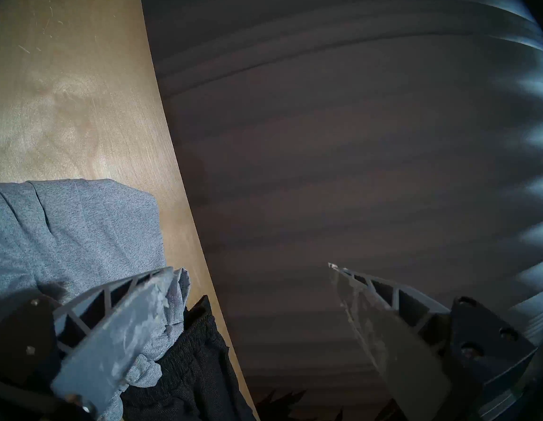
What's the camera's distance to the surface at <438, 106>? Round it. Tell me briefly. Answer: Maybe 75 cm.
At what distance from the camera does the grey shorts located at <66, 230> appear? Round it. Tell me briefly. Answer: The camera is 17 cm from the grey shorts located at <66, 230>.
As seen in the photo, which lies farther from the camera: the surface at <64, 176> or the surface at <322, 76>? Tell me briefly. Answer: I'd go with the surface at <322, 76>.
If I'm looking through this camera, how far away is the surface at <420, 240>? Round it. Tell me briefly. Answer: The camera is 88 cm from the surface at <420, 240>.
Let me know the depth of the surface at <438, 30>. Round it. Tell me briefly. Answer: Its depth is about 67 cm.
